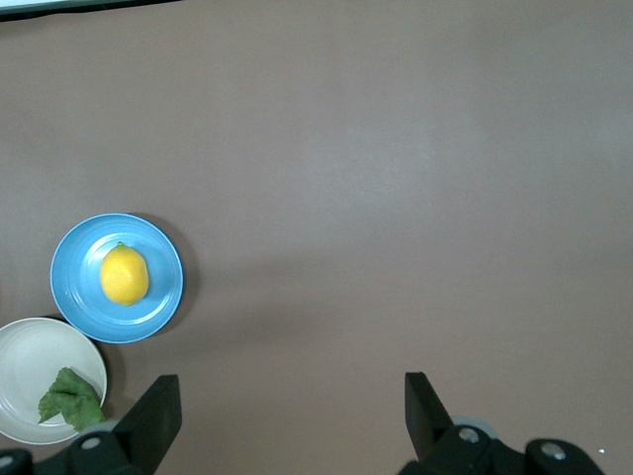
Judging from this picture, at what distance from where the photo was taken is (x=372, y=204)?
594 mm

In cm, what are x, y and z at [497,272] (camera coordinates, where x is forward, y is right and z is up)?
(60.4, 28.4, -5.3)

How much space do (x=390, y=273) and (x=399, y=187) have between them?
0.14 m

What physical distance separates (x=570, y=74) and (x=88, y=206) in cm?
77.2

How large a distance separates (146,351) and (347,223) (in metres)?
0.38

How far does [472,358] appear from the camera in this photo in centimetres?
61.2

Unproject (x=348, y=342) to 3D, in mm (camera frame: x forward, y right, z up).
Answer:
(606, 47, -164)

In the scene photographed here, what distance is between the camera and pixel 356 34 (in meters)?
0.58

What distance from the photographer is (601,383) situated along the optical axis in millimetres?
619

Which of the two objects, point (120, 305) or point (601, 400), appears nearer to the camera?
point (120, 305)

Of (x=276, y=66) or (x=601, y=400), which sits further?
(x=601, y=400)

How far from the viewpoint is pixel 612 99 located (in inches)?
23.27

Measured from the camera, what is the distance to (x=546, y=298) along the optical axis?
1.995 feet

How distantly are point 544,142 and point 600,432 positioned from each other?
484 mm

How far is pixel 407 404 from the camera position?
146mm

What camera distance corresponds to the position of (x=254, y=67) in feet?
1.90
